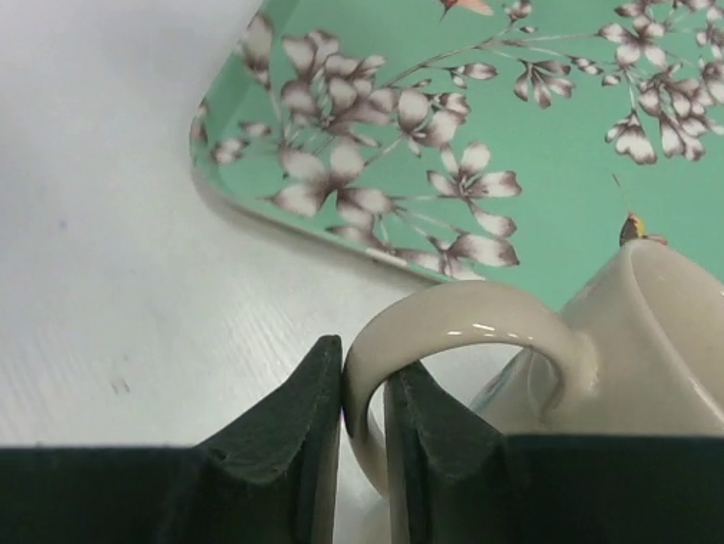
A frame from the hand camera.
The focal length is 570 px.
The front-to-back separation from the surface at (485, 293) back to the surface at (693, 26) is 10 inches.
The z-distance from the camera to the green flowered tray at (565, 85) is 13 inches.
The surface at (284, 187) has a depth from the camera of 11 inches.
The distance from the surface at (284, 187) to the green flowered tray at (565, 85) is 7 inches.
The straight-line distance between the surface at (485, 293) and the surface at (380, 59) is 9 inches.
